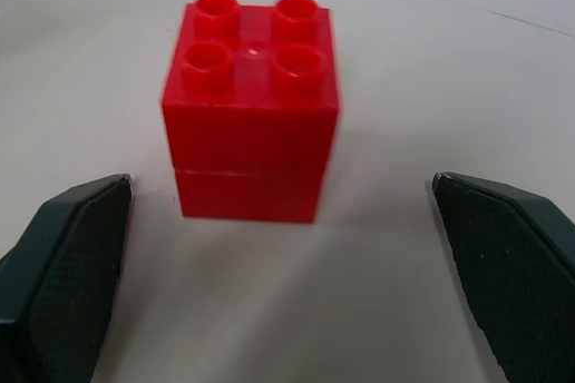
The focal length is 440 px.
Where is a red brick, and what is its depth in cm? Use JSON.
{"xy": [251, 107], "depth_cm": 7.8}
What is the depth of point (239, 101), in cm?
7.8
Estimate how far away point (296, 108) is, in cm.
7.7
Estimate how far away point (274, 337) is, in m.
0.09
